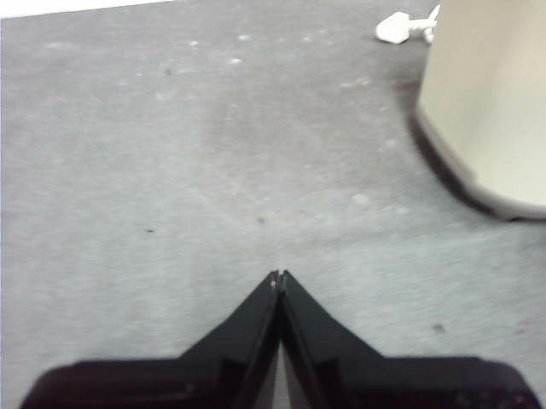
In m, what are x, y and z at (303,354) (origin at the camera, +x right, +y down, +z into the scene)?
(0.005, 0.031, 0.081)

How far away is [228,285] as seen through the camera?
0.225m

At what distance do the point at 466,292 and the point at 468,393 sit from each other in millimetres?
183

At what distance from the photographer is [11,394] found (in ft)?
0.606

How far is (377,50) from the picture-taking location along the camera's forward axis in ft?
1.502

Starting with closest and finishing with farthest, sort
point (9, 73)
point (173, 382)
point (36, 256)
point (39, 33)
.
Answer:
point (173, 382) < point (36, 256) < point (9, 73) < point (39, 33)

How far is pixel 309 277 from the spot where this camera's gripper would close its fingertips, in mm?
97

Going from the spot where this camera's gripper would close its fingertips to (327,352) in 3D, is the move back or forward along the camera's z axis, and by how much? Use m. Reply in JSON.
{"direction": "back", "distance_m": 0.053}

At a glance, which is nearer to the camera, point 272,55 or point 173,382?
point 173,382

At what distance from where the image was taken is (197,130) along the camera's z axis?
1.144ft

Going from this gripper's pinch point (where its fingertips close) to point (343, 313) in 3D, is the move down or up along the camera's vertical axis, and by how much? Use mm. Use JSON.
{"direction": "down", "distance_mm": 31}

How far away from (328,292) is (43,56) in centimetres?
48.6

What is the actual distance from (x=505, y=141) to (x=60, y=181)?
0.309 m

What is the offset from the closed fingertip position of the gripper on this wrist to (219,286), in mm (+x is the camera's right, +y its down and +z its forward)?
(-35, 21, 92)

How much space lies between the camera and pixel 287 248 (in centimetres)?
24.4

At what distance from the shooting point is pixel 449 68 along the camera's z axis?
0.256m

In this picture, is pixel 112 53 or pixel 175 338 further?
pixel 112 53

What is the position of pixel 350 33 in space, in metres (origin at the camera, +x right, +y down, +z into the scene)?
(0.091, -0.221, 0.501)

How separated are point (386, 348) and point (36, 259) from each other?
0.217 meters

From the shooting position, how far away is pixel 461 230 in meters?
0.247

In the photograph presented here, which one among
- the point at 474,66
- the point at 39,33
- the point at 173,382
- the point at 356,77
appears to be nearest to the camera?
the point at 173,382

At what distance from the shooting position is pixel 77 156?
32.6 centimetres

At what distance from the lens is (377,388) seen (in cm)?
5.2

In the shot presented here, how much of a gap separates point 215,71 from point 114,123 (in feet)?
0.438

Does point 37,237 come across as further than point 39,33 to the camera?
No

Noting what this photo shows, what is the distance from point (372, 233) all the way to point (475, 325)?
0.077 meters

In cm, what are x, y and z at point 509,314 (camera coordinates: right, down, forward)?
(12.0, 5.8, 20.4)
